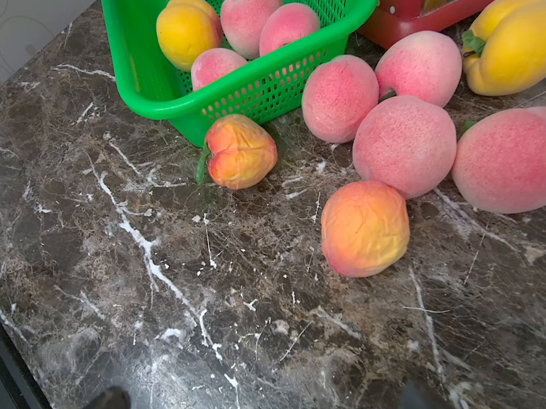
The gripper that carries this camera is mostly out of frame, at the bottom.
**How far is the orange-red peach at (524, 153) from the end of the gripper fingers?**
23.4 cm.

**tool tip to the leaf at (473, 42), in tool frame**
19.4 cm right / 12.0 cm up / 25.8 cm forward.

**What's the approach-axis offset to the green basket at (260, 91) from the fingertips?**
25.9 cm.

**Relative to my fingertips, how far to the side is the green basket?**
0.8 cm left.

